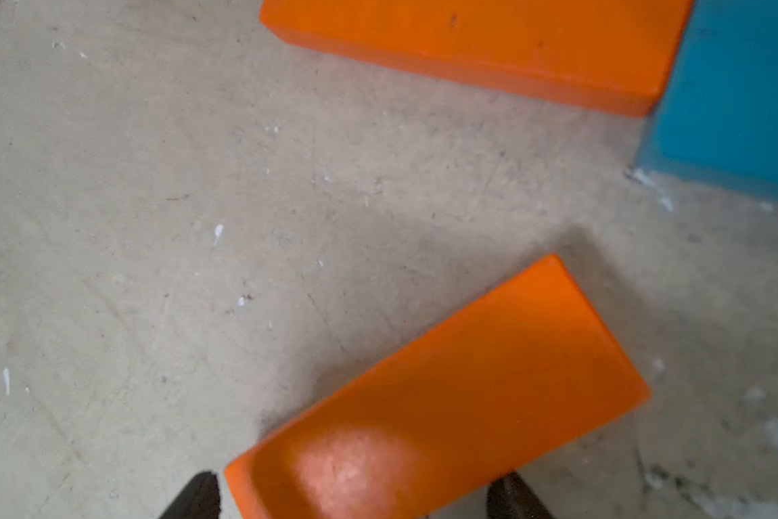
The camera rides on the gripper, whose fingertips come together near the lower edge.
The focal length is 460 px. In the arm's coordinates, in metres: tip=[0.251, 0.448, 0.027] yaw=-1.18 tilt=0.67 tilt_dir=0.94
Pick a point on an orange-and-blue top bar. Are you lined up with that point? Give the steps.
Orange-and-blue top bar: pixel (484, 0)
Going straight down, the gripper lands at: (357, 493)
Gap right in the picture ≈ 0.028 m
Gap up in the picture ≈ 0.096 m
Picture right, in the arm's axes = (cos(yaw), sin(yaw)) = (cos(-1.18), sin(-1.18)) = (0.381, -0.925)
Picture up, in the arm's axes = (-sin(yaw), cos(yaw)) = (0.925, 0.381)
Move = gap right × picture right + gap up × picture up = 0.028 × (0.381, -0.925) + 0.096 × (0.925, 0.381) = (0.099, 0.011) m
New position = tip + move = (0.251, 0.448) + (0.099, 0.011) = (0.350, 0.459) m
Distance to move = √(0.099² + 0.011²) = 0.100 m
Lined up (within 0.02 m)? 0.100 ≥ 0.02, so no
